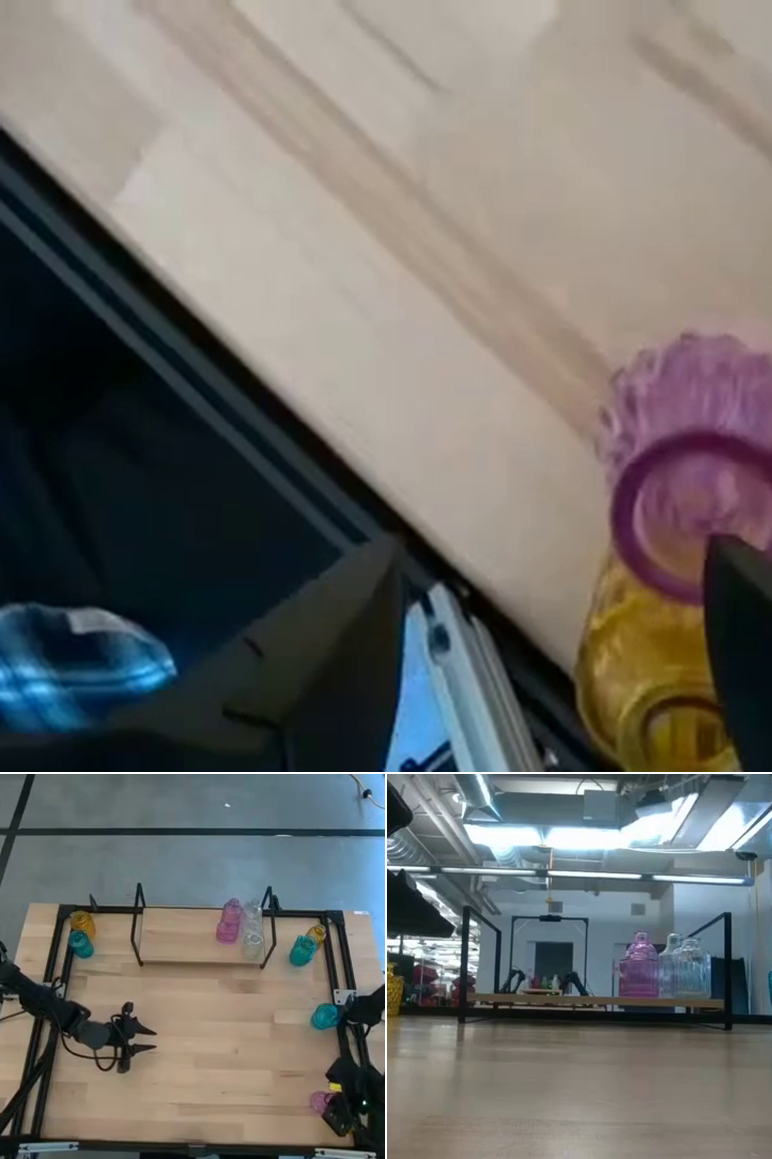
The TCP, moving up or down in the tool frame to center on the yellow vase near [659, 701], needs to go 2.8 inches down.
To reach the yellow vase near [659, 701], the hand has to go right.
